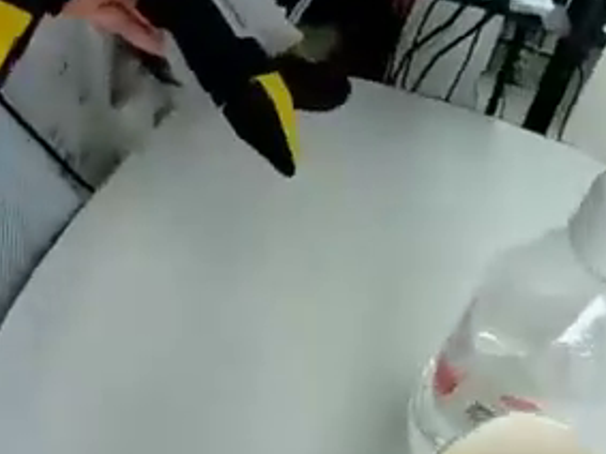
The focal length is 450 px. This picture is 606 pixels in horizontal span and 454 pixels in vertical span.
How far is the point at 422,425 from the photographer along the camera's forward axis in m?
0.187

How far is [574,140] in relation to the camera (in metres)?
1.663

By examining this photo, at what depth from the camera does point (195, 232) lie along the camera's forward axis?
309 mm

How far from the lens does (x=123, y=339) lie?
0.251 metres

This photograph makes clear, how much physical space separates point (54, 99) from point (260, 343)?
388mm

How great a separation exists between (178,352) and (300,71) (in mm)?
284

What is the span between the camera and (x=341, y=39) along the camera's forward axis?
140.2 centimetres

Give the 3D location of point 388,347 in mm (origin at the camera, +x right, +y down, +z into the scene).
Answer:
(49, 70, 252)

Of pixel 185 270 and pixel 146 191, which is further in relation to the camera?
pixel 146 191

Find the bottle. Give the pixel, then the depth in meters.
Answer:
[544,333], 0.113 meters

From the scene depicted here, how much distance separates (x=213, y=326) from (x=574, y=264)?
0.205 meters

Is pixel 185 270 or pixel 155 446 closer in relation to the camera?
pixel 155 446

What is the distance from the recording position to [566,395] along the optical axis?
11.5cm

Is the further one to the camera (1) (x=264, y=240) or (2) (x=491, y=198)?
(2) (x=491, y=198)

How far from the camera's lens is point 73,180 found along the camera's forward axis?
1.100 feet

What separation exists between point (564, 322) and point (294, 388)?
16.0 cm

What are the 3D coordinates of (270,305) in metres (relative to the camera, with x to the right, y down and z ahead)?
(-0.020, 0.046, 0.271)

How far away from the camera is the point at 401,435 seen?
21.5 cm
